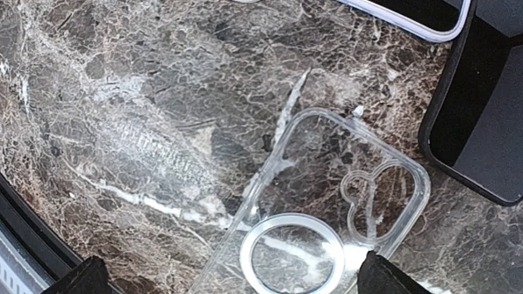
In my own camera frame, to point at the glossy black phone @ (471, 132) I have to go up.
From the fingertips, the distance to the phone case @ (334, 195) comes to 68 mm.
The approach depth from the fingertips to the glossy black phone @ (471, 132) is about 35 mm.
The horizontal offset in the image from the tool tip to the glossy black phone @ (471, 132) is 109 mm right.
